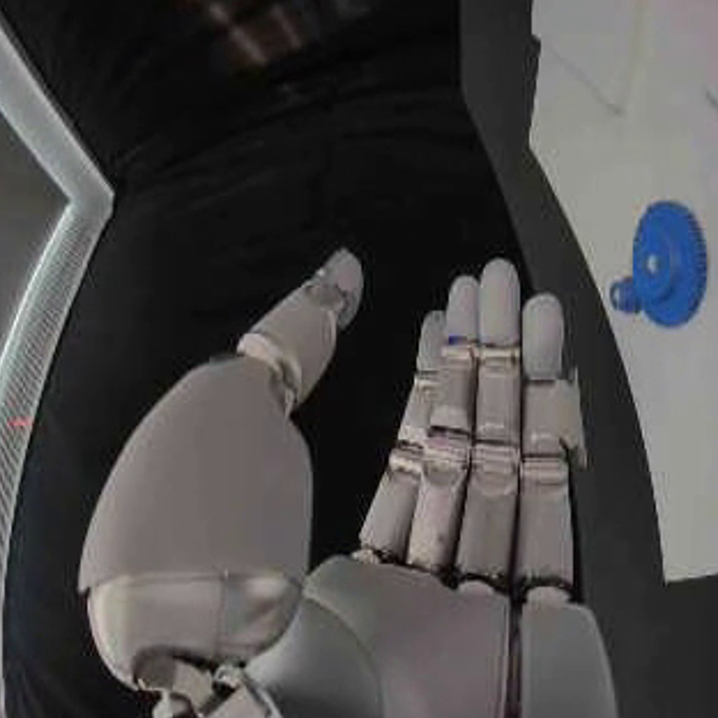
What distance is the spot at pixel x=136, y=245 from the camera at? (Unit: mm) about 1155 millimetres
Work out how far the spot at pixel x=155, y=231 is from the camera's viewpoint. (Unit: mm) about 1135 millimetres
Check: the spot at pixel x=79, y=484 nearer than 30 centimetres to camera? no
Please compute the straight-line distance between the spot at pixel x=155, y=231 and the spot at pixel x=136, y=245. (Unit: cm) about 12.1 centimetres
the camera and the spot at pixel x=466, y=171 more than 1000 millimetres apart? no
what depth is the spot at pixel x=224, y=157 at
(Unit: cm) about 115.4 centimetres
